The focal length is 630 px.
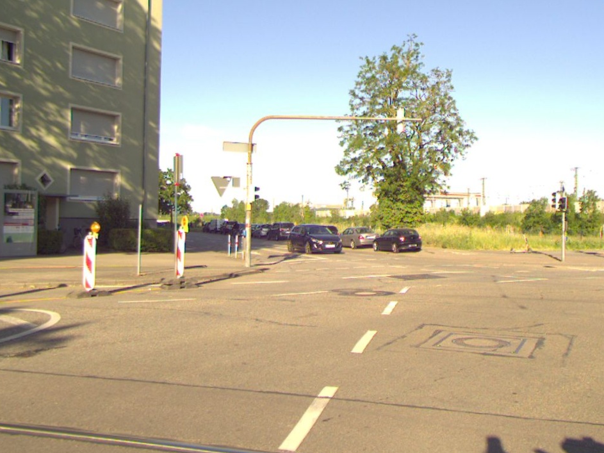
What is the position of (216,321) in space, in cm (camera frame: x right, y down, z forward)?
(-119, 128, 889)

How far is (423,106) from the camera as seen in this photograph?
48553 mm

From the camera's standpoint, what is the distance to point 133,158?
34562 millimetres

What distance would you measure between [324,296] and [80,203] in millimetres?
23549

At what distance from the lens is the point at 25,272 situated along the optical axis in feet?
49.0

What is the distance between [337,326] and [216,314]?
1.96m

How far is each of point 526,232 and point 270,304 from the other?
3503 centimetres

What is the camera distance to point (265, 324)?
8.68 metres

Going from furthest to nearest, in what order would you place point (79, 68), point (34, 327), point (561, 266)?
point (79, 68) > point (561, 266) > point (34, 327)

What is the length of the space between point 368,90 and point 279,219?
16085 mm

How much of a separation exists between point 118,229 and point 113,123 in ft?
22.5

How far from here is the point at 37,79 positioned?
97.6 ft

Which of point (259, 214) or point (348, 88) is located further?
point (259, 214)

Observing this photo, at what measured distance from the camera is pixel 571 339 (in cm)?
770

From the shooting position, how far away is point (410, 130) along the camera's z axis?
47.5 meters

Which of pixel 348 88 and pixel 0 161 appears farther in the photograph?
pixel 348 88

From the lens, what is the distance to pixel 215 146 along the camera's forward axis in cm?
2259

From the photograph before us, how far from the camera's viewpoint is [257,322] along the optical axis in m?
8.92

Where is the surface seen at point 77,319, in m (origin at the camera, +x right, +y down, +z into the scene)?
(-3.10, 1.24, 8.87)

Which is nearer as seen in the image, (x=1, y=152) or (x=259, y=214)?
(x=1, y=152)

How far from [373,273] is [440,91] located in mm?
33714

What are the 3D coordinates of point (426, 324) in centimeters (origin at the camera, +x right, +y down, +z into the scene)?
(173, 130, 867)

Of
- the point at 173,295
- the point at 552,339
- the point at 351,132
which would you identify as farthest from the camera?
the point at 351,132
